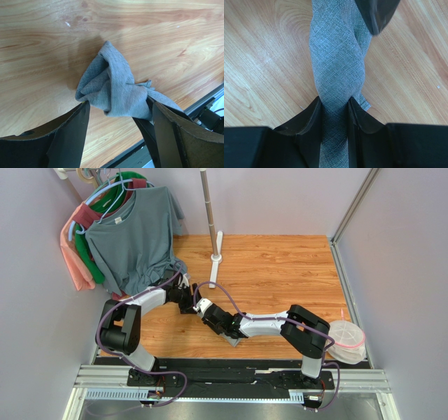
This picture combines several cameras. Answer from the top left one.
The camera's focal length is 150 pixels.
As far as I can tell, the bunched grey napkin located at (117, 87) is 0.154 metres from the camera.
Relative to the camera, the point at (116, 130) sits at a depth of 0.255 metres.
As far as I can tell, the point at (63, 8) is 0.116 metres from the camera.
The depth of the point at (203, 12) is 0.230 metres.
In this image, the depth of the point at (186, 14) is roughly 0.206 metres.
The distance between the lens and the point at (134, 107) is 0.170 metres.
